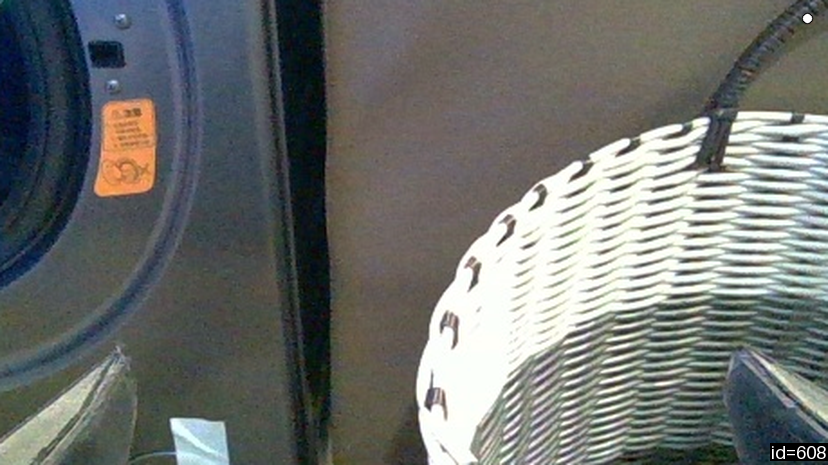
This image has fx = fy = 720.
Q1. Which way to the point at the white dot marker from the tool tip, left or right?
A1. right

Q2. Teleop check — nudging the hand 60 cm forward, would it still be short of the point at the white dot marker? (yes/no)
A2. no

